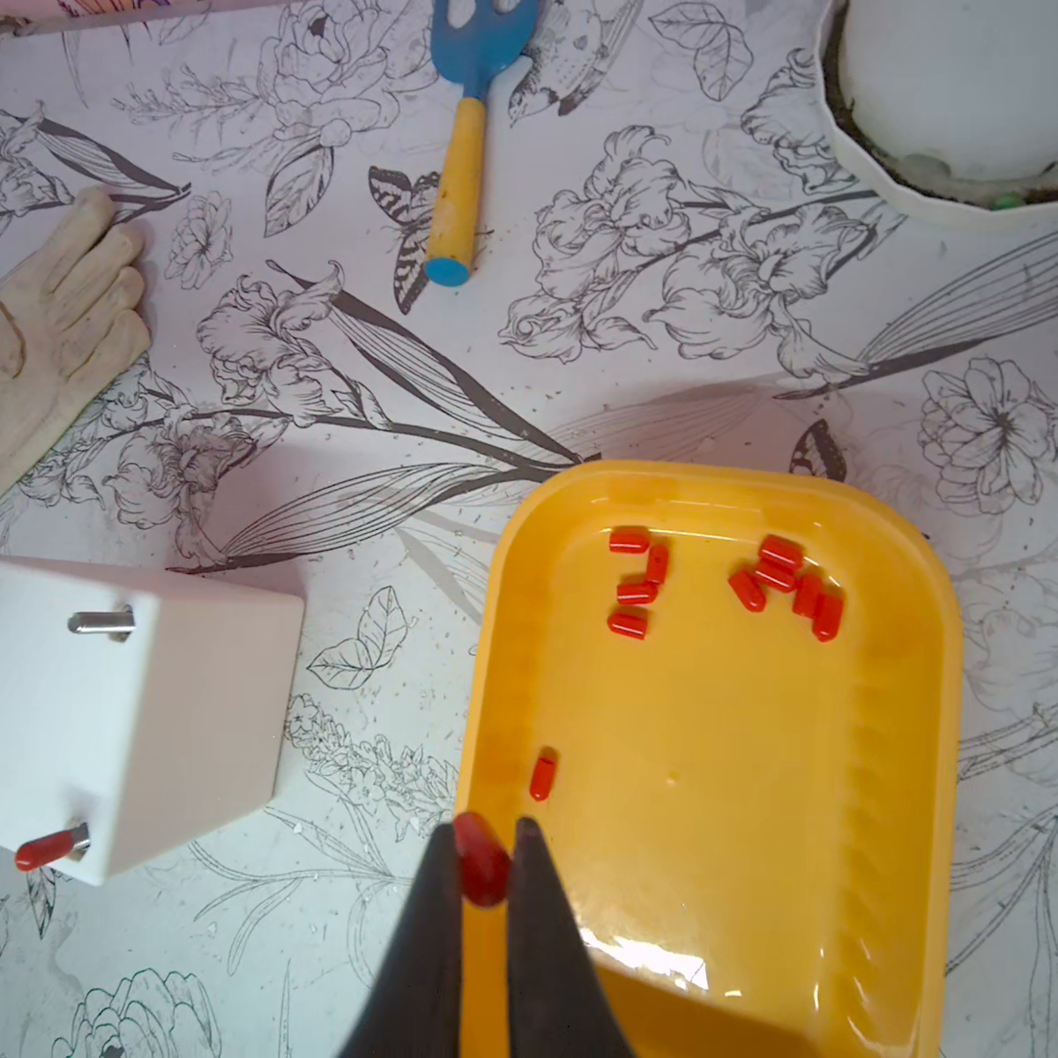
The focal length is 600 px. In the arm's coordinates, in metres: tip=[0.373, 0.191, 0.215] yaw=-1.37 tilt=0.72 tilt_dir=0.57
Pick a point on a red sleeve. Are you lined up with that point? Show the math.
Red sleeve: at (479, 874)
Going straight down, the gripper lands at: (613, 718)
Gap right in the image ≈ 0.001 m
Gap up in the image ≈ 0.000 m
Image right, in the arm's axes = (cos(yaw), sin(yaw)) = (cos(-1.37), sin(-1.37)) = (0.199, -0.980)
Image up, in the arm's axes = (-sin(yaw), cos(yaw)) = (0.980, 0.199)
Move = gap right × image right + gap up × image up = 0.001 × (0.199, -0.980) + 0.000 × (0.980, 0.199) = (0.000, -0.001) m
Target = tip + move = (0.373, 0.191) + (0.000, -0.001) = (0.373, 0.190) m
Distance to move = √(0.000² + (-0.001)²) = 0.001 m
Lined up (within 0.02 m)? 0.001 < 0.02, so yes
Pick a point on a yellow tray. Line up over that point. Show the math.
Yellow tray: at (750, 825)
Going straight down, the gripper lands at: (613, 718)
Gap right in the image ≈ 0.058 m
Gap up in the image ≈ -0.041 m
Image right, in the arm's axes = (cos(yaw), sin(yaw)) = (cos(-1.37), sin(-1.37)) = (0.199, -0.980)
Image up, in the arm's axes = (-sin(yaw), cos(yaw)) = (0.980, 0.199)
Move = gap right × image right + gap up × image up = 0.058 × (0.199, -0.980) + (-0.041) × (0.980, 0.199) = (-0.029, -0.065) m
Target = tip + move = (0.373, 0.191) + (-0.029, -0.065) = (0.344, 0.126) m
Distance to move = √((-0.029)² + (-0.065)²) = 0.071 m
Already lined up (within 0.02 m)? 0.071 ≥ 0.02, so no
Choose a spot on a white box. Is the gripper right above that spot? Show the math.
White box: at (126, 714)
Going straight down, the gripper lands at: (613, 718)
Gap right in the image ≈ -0.178 m
Gap up in the image ≈ 0.006 m
Image right, in the arm's axes = (cos(yaw), sin(yaw)) = (cos(-1.37), sin(-1.37)) = (0.199, -0.980)
Image up, in the arm's axes = (-sin(yaw), cos(yaw)) = (0.980, 0.199)
Move = gap right × image right + gap up × image up = -0.178 × (0.199, -0.980) + 0.006 × (0.980, 0.199) = (-0.030, 0.176) m
Target = tip + move = (0.373, 0.191) + (-0.030, 0.176) = (0.343, 0.367) m
Distance to move = √((-0.030)² + 0.176²) = 0.179 m
Lined up (within 0.02 m)? 0.179 ≥ 0.02, so no
